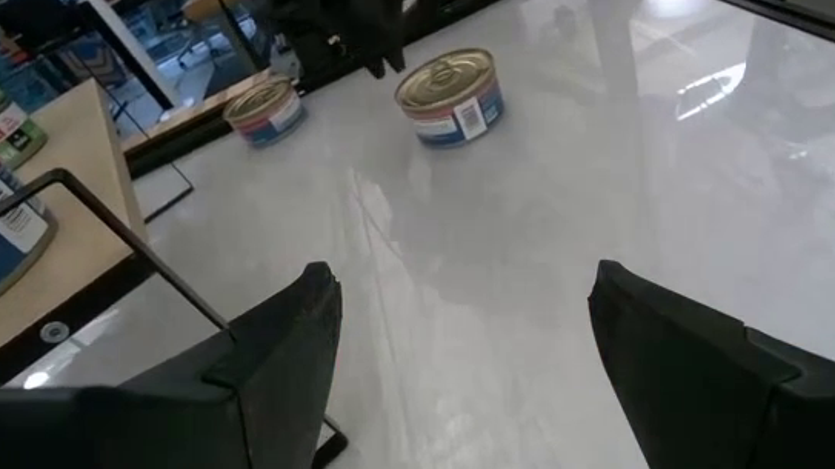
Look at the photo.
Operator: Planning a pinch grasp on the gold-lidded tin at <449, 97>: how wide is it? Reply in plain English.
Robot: The width across the gold-lidded tin at <449, 97> works out to 7.3 centimeters.
